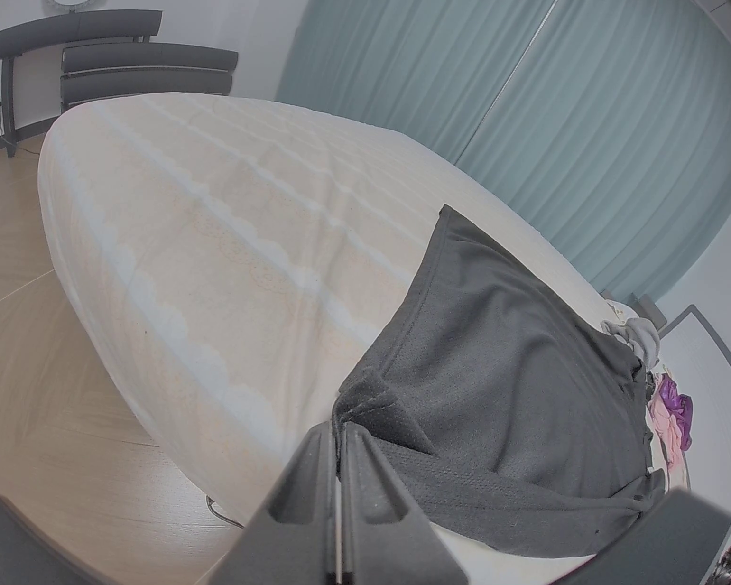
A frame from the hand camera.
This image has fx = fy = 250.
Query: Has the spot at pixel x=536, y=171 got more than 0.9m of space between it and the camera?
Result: Yes
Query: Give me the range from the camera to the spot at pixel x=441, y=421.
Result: It's roughly 11.4cm from the lens.
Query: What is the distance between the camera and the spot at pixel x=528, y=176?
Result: It's 128.7cm away.
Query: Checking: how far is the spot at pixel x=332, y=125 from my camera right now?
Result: 54.0cm, roughly.
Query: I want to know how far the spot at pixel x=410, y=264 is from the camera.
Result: Somewhere near 22.3cm.
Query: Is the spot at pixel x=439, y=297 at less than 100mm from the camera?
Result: No
